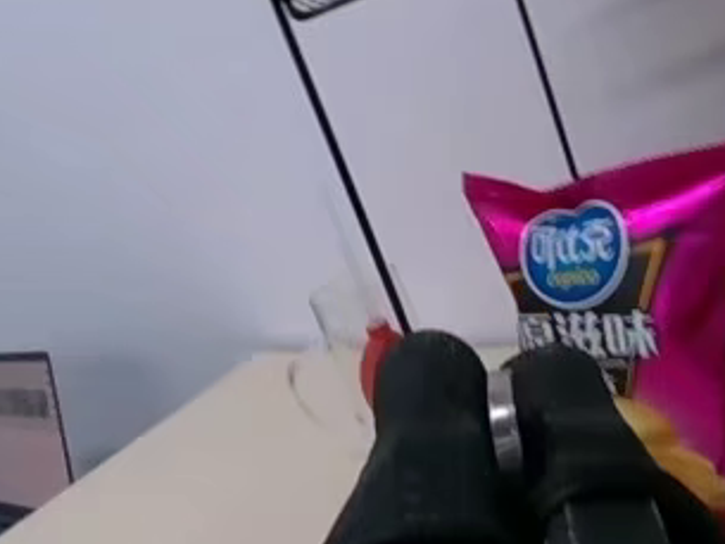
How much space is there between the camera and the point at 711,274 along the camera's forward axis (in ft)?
1.31

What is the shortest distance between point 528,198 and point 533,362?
1.203 feet

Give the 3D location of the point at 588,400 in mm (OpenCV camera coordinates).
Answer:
(21, 12, 85)

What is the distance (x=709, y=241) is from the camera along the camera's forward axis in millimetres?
397

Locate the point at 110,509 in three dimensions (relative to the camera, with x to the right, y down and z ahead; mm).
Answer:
(-208, 198, 771)

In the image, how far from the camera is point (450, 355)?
9.4 centimetres

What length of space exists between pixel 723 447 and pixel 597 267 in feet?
0.33

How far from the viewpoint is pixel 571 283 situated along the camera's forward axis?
1.394 ft

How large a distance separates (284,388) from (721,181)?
0.55 m

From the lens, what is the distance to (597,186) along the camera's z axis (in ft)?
1.43

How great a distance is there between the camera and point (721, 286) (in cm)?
40.6

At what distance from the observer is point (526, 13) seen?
0.60m

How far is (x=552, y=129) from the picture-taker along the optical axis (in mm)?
633

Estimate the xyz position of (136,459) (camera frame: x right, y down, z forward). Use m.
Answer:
(-0.205, 0.172, 0.850)

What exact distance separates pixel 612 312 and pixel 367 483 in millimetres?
358

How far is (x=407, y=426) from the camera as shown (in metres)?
0.08
